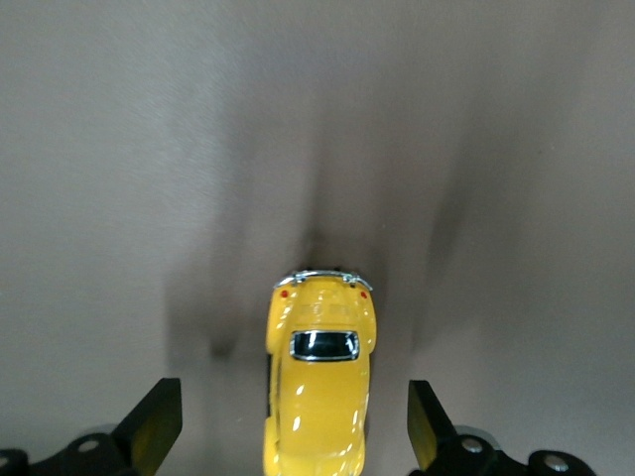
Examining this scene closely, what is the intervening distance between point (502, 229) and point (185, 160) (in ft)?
0.42

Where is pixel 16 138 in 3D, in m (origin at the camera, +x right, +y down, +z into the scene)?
(-0.107, -0.037, 0.134)

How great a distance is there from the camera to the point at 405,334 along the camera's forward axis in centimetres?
17.0

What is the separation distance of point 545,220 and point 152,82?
0.531 ft

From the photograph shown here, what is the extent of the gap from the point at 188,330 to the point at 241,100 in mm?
95

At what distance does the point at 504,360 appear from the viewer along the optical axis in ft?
0.59

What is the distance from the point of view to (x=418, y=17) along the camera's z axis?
13.4 cm

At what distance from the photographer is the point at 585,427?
7.68 inches

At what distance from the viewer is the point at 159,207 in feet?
0.48

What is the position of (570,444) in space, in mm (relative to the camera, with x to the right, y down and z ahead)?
(129, 105, 198)

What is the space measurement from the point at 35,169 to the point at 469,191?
0.537 ft

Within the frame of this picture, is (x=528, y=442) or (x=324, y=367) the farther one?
(x=528, y=442)

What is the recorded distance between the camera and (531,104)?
14.6 centimetres

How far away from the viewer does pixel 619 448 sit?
0.20 meters

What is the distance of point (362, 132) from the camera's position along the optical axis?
14.4 centimetres

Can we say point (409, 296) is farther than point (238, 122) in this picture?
Yes

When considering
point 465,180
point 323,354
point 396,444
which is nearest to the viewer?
point 323,354

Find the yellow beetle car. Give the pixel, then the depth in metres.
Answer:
[318,386], 0.131 metres
